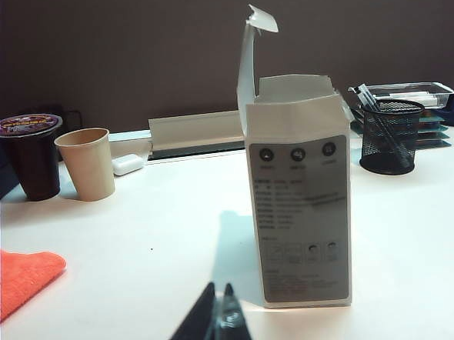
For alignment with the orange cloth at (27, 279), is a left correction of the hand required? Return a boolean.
True

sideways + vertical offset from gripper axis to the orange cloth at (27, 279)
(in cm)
Left 22.2 cm, then down 20.3 cm

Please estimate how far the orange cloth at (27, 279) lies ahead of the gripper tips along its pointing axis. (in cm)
~18.4 cm

